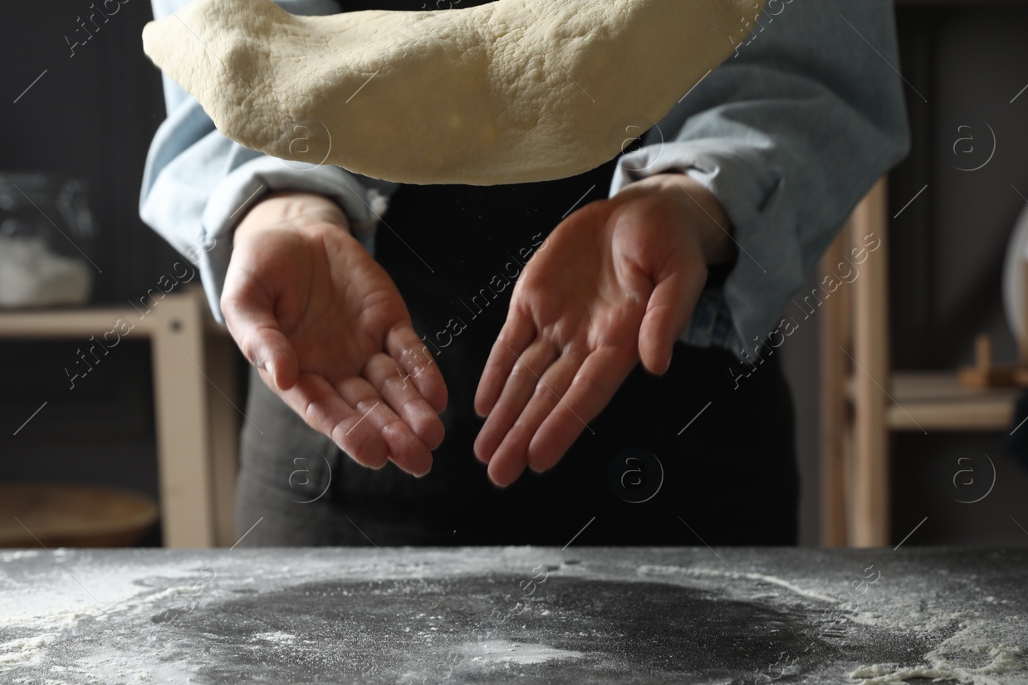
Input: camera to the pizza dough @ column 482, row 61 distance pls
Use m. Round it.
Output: 0.8 m
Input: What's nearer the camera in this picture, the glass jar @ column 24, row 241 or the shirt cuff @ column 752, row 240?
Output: the shirt cuff
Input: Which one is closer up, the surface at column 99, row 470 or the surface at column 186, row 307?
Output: the surface at column 186, row 307
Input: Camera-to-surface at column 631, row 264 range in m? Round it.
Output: 0.8 m
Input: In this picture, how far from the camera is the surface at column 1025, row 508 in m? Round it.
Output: 1.7 m
